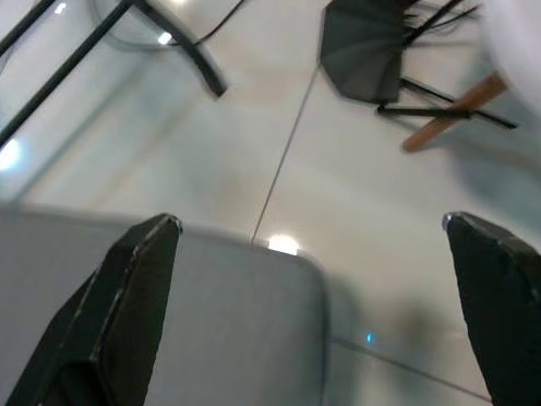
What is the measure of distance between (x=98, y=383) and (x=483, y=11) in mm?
400

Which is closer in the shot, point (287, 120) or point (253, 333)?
point (253, 333)

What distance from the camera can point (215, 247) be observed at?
38.8cm

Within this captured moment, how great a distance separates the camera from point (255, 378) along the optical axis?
1.186 feet

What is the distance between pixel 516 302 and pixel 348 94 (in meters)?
0.757

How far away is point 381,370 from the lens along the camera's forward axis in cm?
72.1

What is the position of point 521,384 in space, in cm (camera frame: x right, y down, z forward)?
(4.4, 3.2, 7.9)

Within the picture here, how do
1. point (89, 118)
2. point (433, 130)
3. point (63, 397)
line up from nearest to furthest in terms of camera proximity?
point (63, 397)
point (433, 130)
point (89, 118)

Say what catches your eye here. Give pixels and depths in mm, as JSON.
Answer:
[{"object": "tiled floor", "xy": [260, 143], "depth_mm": 814}]

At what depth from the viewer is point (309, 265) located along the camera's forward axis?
388mm

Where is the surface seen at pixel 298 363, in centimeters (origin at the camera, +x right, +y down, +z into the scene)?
(2.3, 12.9, 36.7)

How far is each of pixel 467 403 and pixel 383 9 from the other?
0.675 metres

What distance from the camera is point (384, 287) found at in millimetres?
739

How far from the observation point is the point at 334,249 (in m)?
0.764

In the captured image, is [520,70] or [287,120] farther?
[287,120]

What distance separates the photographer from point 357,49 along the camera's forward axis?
0.793 metres

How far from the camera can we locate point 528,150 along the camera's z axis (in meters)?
0.751

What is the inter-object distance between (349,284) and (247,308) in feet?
1.335
